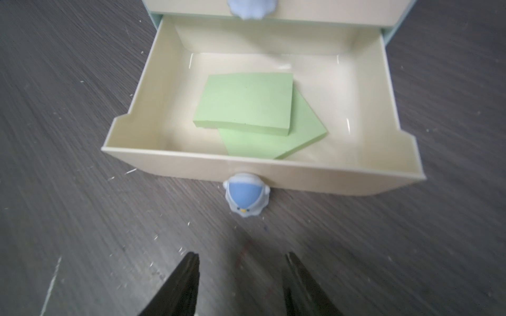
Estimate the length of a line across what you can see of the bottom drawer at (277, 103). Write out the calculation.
True span ≈ 16.9 cm
Opposite edges: (135, 91), (397, 114)
Span in pixels = √((397 − 135)² + (114 − 91)²) = 263 px
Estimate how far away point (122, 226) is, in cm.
13.7
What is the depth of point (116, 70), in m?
0.20
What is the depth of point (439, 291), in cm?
10.5
